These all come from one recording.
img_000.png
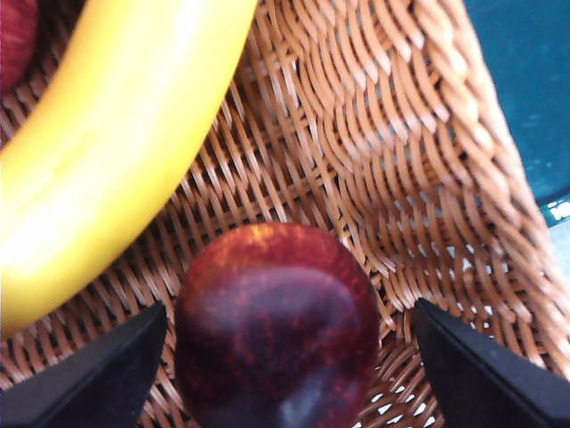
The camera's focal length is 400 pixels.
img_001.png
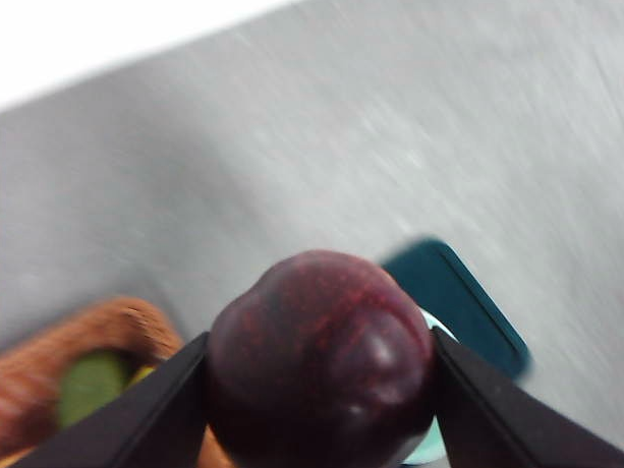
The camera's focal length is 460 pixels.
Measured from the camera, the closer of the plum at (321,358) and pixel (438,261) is the plum at (321,358).
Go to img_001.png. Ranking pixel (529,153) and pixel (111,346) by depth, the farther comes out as pixel (529,153).
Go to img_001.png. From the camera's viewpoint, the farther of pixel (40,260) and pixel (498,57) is pixel (498,57).
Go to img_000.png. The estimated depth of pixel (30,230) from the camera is 10 cm.
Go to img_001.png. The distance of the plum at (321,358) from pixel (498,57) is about 64 cm.
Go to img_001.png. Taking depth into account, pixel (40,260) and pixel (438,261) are 40 cm apart.
